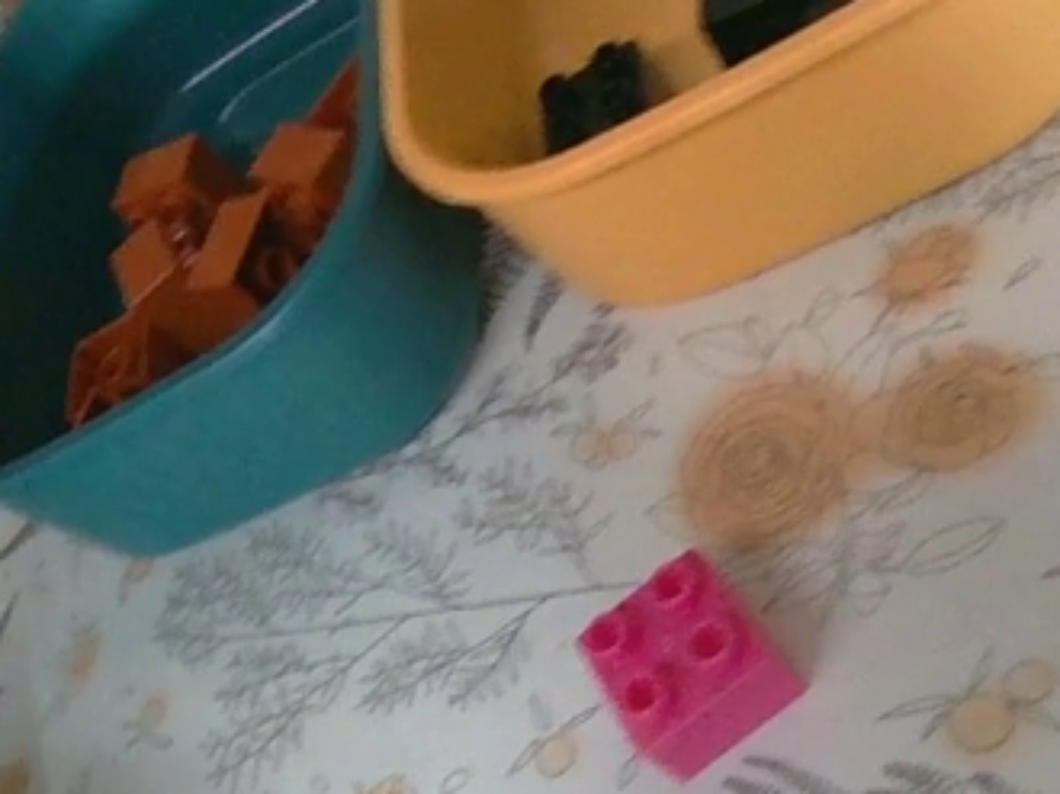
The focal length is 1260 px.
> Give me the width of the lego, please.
3.2 centimeters
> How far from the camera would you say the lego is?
23.6 centimeters
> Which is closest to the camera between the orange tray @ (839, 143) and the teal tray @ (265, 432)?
the orange tray
